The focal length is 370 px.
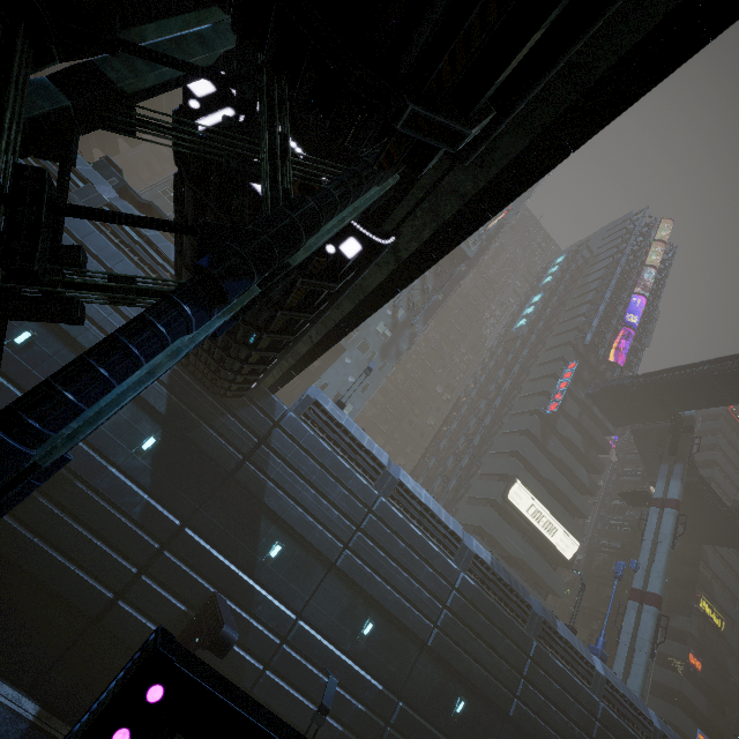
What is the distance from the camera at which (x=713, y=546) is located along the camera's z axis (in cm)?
4691

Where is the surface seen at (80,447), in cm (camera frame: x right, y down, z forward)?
(-1026, 277, 1311)

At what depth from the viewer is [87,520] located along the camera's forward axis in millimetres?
12719

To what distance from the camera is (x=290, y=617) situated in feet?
48.6

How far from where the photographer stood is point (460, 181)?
5.17m

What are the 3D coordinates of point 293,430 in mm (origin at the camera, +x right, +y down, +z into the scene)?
(-3413, 2735, 16672)

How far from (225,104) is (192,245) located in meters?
2.45

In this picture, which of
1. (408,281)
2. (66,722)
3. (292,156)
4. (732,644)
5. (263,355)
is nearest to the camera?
(292,156)

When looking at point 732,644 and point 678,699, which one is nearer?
point 678,699

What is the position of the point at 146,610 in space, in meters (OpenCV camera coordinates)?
(-7.77, 8.37, 12.85)

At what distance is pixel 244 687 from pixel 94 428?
605 inches

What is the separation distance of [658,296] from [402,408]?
140 ft

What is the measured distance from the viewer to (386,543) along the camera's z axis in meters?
17.3

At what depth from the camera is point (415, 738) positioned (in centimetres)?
1583

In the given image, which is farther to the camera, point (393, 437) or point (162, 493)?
point (393, 437)

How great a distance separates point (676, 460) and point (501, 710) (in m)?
31.1

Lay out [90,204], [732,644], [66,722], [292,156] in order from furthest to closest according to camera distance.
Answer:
[732,644] → [90,204] → [66,722] → [292,156]

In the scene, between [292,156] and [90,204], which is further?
[90,204]

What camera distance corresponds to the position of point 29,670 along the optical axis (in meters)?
11.4

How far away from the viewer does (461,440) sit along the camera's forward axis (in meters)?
43.7

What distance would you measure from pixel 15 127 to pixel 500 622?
24.0m

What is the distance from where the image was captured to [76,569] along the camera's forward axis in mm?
12328

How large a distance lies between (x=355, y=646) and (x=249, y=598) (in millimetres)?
5214
